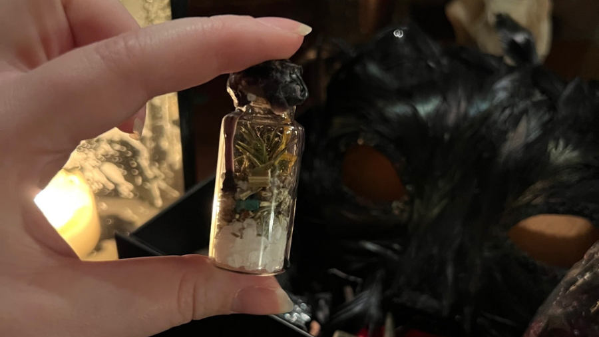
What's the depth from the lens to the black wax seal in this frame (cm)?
13.4
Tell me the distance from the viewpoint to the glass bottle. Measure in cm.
13.6
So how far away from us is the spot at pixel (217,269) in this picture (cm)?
14.0
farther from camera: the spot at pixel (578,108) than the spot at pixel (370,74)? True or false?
False.
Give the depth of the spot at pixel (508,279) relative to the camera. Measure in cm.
19.8
